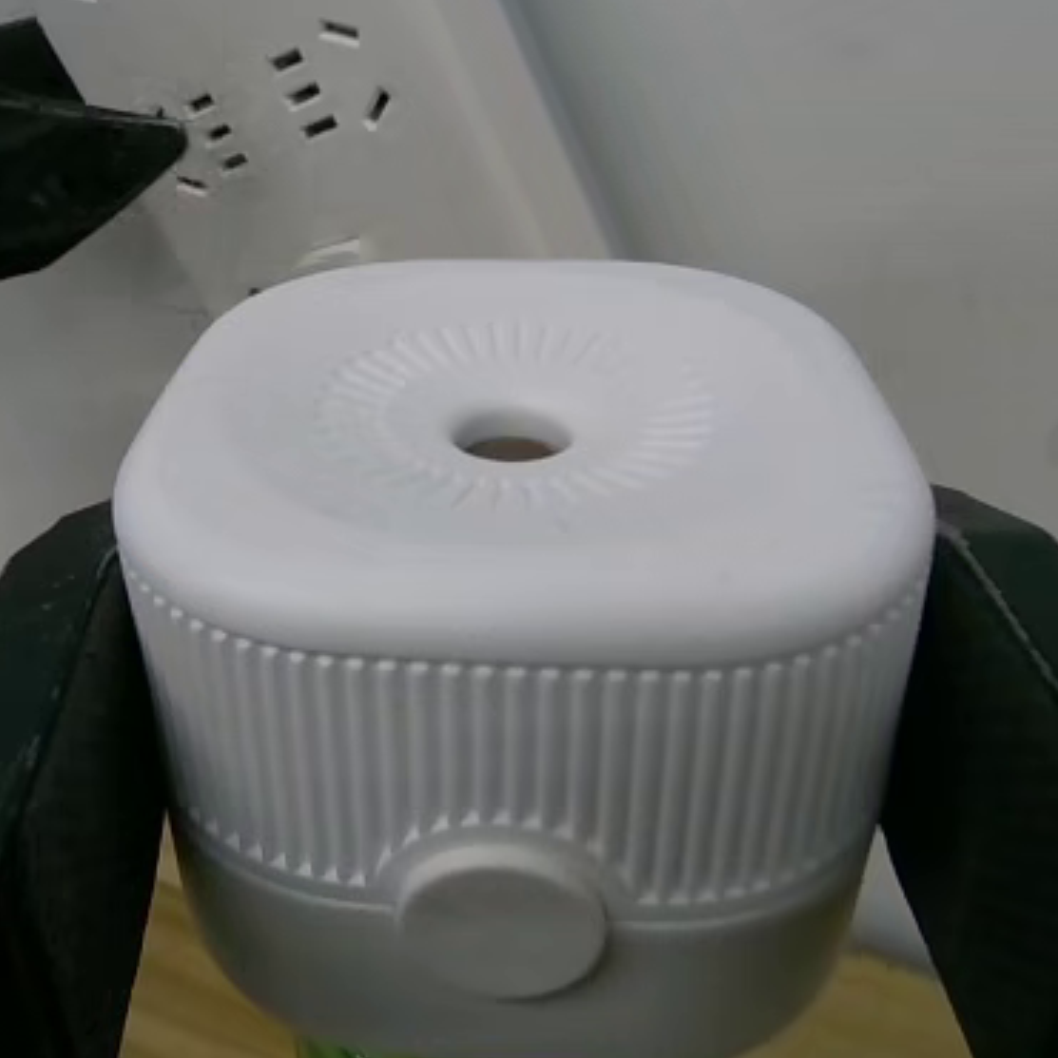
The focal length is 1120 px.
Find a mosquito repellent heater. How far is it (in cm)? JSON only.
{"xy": [517, 566], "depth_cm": 6.5}
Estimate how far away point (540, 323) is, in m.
0.101
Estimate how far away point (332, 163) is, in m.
0.219
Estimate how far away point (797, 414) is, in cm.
8.2
